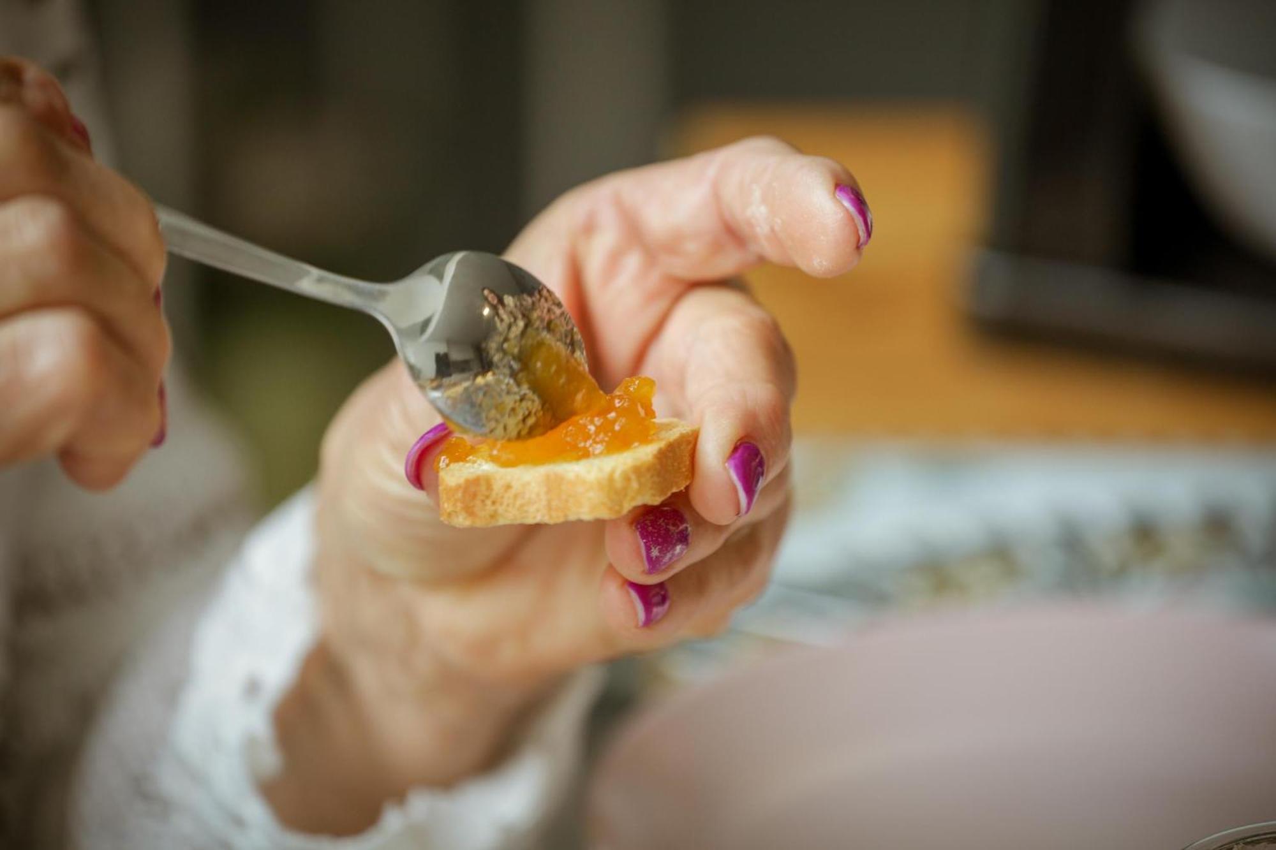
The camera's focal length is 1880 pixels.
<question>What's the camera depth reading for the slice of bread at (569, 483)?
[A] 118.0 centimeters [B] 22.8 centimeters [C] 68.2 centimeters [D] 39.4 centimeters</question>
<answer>D</answer>
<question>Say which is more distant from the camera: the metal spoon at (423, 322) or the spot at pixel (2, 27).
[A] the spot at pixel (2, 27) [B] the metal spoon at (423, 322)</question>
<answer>A</answer>
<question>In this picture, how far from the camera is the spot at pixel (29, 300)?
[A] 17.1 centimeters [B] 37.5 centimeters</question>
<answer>B</answer>
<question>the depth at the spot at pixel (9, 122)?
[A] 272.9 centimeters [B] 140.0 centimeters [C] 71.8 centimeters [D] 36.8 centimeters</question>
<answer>D</answer>
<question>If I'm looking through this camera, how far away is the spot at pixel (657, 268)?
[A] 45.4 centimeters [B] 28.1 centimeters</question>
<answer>A</answer>
